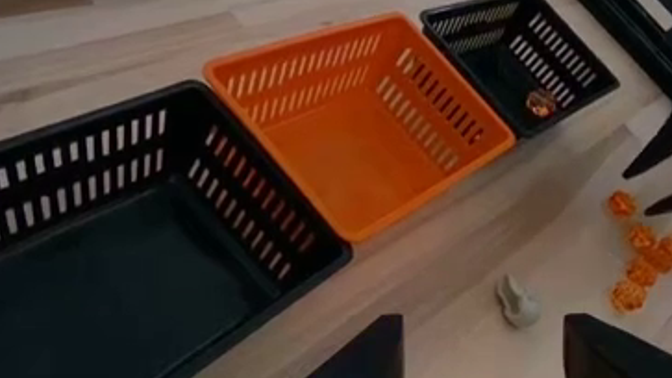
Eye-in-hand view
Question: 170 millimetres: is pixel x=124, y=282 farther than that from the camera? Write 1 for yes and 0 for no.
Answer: 1

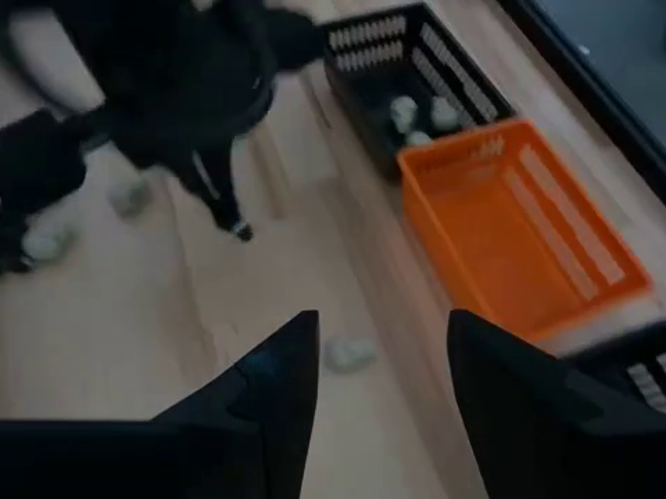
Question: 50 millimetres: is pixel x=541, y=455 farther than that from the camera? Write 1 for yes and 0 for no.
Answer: 1

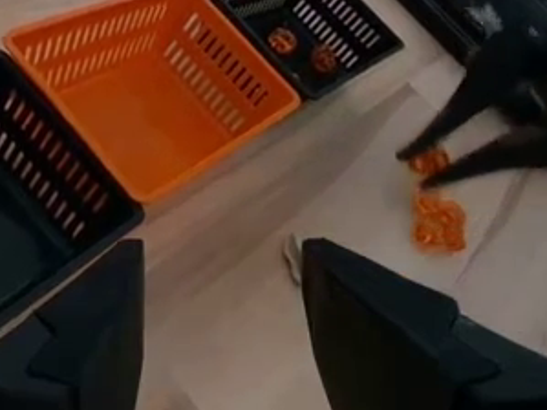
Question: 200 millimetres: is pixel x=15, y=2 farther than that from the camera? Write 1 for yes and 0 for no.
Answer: 1

